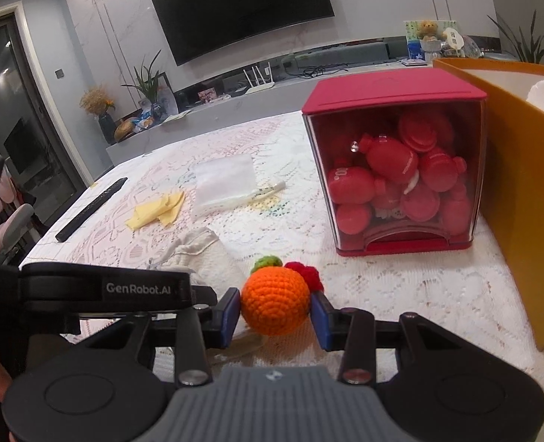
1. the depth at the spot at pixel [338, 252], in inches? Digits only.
8.4
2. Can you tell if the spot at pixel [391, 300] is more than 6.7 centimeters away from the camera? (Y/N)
Y
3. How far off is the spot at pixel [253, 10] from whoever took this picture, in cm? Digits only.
142.3
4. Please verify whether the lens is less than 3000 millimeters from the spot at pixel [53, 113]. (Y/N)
Y
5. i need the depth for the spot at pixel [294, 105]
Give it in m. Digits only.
1.647
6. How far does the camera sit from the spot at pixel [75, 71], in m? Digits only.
1.941
